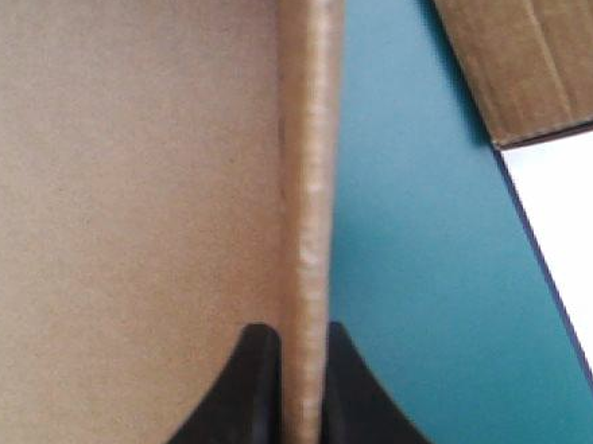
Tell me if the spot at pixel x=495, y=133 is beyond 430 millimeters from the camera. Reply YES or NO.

NO

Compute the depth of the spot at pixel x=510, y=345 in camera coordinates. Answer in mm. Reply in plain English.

219 millimeters, roughly.

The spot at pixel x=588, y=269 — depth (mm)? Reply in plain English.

That's 218 millimeters.

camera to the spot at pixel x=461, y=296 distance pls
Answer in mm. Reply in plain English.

Depth: 216 millimeters.

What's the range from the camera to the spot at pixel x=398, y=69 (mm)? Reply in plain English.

I'd estimate 205 millimeters.

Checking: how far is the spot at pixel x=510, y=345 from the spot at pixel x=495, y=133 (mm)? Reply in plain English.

Around 69 millimeters, point to point.

